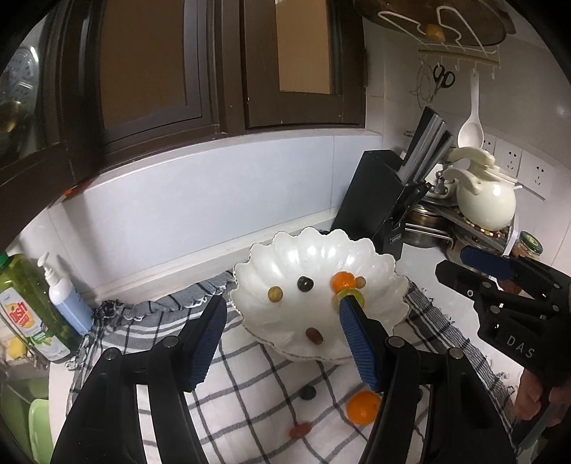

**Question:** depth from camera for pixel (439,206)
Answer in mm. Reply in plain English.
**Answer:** The camera depth at pixel (439,206) is 408 mm.

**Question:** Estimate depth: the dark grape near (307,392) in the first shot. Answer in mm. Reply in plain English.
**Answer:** The dark grape near (307,392) in the first shot has a depth from the camera of 234 mm.

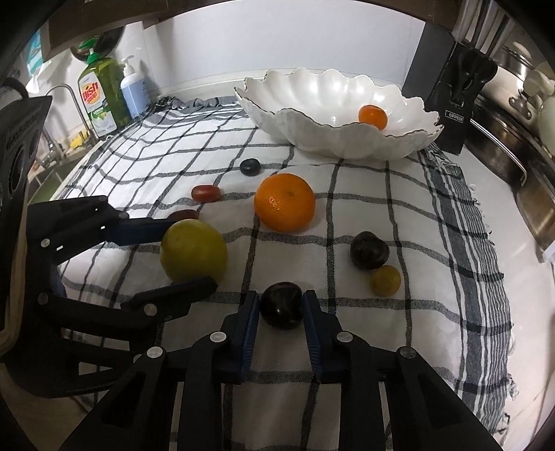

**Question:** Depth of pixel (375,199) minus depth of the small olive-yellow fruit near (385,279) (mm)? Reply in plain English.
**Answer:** Relative to the small olive-yellow fruit near (385,279), pixel (375,199) is further back by 64 mm.

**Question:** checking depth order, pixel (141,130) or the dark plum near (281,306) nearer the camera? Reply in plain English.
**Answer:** Comparing pixel (141,130) and the dark plum near (281,306), the smaller distance from the camera belongs to the dark plum near (281,306).

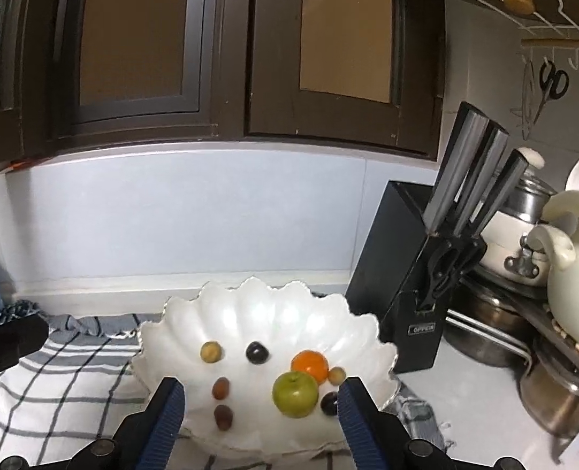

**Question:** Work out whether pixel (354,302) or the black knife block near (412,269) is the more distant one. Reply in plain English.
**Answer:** Between pixel (354,302) and the black knife block near (412,269), the one lying at greater depth is pixel (354,302).

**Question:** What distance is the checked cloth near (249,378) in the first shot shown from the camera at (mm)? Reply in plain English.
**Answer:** The checked cloth near (249,378) in the first shot shown lies at roughly 264 mm from the camera.

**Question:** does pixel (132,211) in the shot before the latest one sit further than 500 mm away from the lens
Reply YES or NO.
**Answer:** NO.

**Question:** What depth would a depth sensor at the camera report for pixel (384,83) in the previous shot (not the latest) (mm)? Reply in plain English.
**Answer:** From where the picture was taken, pixel (384,83) in the previous shot (not the latest) is about 338 mm away.

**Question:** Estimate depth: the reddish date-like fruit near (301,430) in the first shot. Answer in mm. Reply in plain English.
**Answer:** In camera coordinates, the reddish date-like fruit near (301,430) in the first shot has a depth of 190 mm.

